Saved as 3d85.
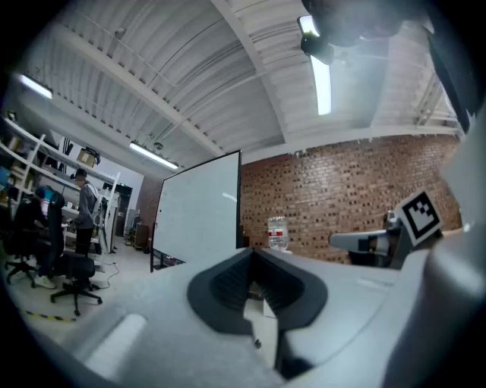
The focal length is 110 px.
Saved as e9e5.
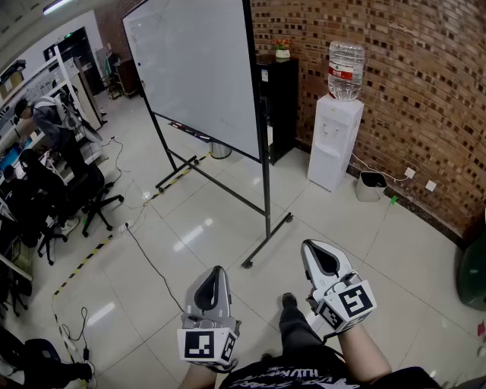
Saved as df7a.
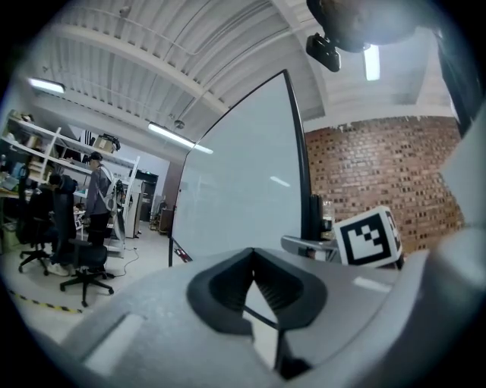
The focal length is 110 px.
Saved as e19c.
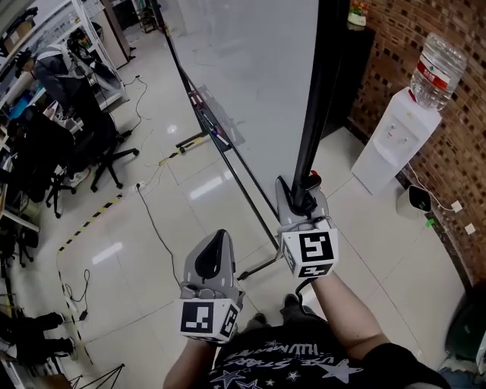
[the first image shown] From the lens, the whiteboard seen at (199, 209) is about 0.76 m away.
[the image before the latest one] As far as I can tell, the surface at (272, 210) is 0.24 m from the camera.
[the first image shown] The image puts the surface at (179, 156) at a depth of 2.31 m.
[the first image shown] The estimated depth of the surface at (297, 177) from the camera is 1.51 m.
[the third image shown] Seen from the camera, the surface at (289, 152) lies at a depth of 0.24 m.
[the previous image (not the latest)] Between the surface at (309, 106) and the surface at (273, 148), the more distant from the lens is the surface at (309, 106).
